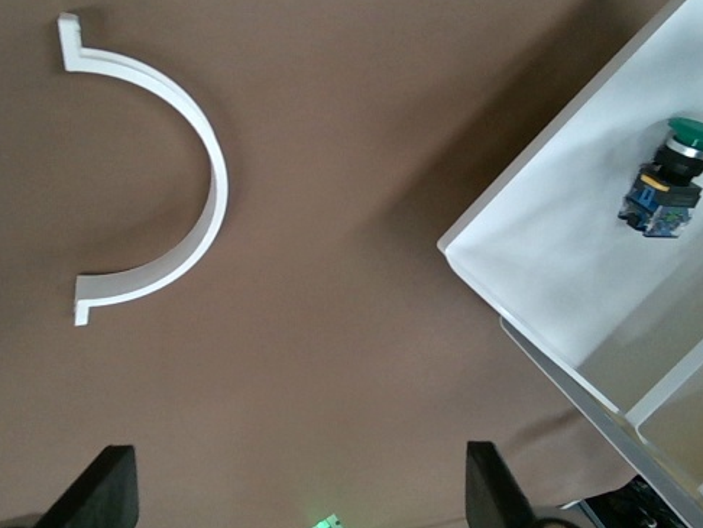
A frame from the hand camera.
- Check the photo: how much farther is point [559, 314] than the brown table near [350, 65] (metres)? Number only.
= 0.089
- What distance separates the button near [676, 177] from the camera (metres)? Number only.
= 0.382
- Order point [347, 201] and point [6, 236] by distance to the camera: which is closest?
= point [6, 236]
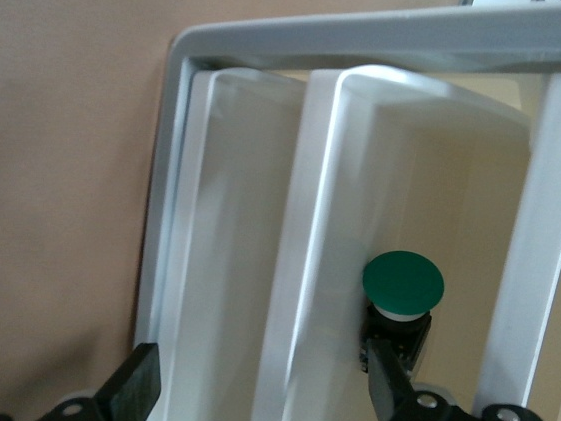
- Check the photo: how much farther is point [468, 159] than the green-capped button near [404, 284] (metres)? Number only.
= 0.039
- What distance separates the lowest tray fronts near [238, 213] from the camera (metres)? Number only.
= 0.196
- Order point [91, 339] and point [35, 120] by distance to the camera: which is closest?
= point [35, 120]
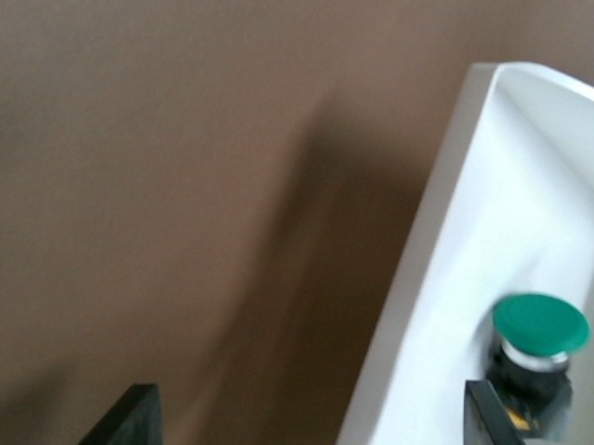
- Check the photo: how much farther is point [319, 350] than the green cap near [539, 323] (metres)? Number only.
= 0.065
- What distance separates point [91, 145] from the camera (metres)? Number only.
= 0.175
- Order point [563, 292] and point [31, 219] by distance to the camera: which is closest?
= point [31, 219]
